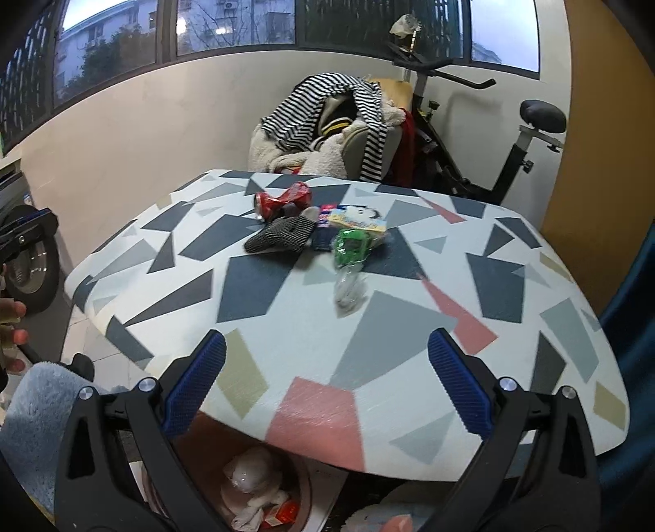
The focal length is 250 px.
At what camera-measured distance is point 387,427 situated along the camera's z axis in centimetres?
16.9

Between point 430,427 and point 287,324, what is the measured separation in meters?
0.176

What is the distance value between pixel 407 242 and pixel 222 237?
309 mm

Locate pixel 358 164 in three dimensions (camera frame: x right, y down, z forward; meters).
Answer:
(0.099, -0.314, 0.766)

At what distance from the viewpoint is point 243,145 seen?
1102mm

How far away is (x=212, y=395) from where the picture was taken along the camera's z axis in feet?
0.627

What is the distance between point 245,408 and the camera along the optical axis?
7.27 inches

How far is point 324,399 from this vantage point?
19.4 centimetres

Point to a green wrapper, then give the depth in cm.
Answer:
(349, 246), 32.2 cm

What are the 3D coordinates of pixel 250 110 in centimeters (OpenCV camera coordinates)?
(-37.5, -73.3, 101.4)

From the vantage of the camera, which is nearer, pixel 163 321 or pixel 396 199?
pixel 163 321

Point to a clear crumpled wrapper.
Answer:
(349, 291)

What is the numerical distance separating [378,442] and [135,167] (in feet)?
4.368

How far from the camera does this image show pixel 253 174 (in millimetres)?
687

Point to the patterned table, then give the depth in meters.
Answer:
[409,327], 0.253 meters

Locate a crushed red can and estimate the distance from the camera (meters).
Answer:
(283,199), 0.412 meters

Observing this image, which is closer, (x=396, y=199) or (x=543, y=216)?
(x=396, y=199)

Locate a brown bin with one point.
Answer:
[262, 495]

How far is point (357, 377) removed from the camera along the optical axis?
21.0 centimetres

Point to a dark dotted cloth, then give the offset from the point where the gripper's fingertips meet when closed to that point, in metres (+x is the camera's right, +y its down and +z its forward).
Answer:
(283, 235), offset (-0.060, -0.071, 0.195)

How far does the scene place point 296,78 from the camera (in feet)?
3.332

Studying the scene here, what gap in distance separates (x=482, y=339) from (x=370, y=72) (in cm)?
151.6
